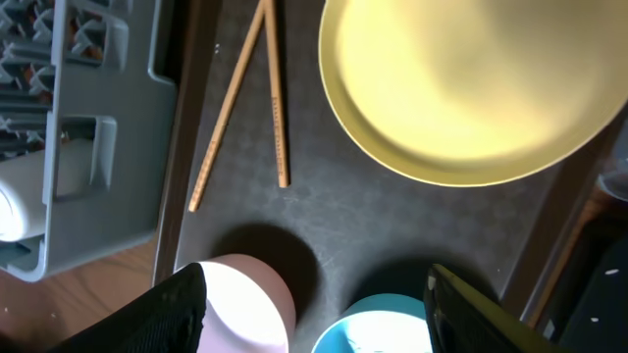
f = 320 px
**How far is the surface at (52, 242) located from the surface at (73, 172)?**
~5.2 cm

**How far is the surface at (252, 60) located from the surface at (540, 208)?**
~23.6 cm

**How far is the surface at (625, 178) located from the surface at (136, 166)?**
~34.9 cm

**Is the surface at (540, 208) less than 33 cm out from the lens? Write 1 for yes and 0 for no.**
1

